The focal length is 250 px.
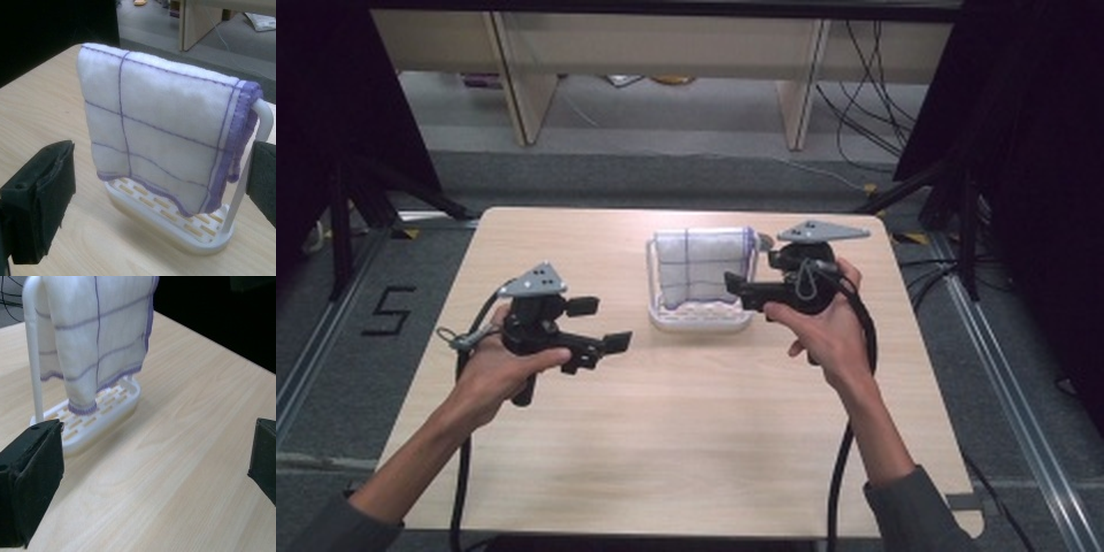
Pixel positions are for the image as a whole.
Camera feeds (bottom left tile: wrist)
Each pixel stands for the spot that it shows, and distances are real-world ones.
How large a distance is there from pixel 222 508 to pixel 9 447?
0.866 ft

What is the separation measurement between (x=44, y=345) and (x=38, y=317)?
0.083 feet

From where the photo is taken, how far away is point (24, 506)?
6.9 centimetres

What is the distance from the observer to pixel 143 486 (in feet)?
0.922

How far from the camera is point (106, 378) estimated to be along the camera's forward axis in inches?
10.34

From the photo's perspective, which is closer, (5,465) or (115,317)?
(5,465)

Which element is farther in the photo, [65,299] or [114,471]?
[114,471]

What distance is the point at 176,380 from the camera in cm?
43.5

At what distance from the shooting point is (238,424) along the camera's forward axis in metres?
0.385

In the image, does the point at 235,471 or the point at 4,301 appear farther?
the point at 4,301

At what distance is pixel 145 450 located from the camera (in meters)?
0.317

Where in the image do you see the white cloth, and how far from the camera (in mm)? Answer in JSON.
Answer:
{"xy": [92, 339], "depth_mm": 207}

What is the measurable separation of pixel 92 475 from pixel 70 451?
0.120 ft

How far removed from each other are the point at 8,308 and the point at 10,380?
5.341 ft

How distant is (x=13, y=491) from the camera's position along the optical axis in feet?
0.209

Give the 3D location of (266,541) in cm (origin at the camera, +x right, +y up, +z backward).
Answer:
(13.7, -13.6, -26.5)

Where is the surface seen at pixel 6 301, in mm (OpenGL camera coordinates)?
(-924, 788, -1728)

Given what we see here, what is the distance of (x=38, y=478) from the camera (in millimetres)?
77
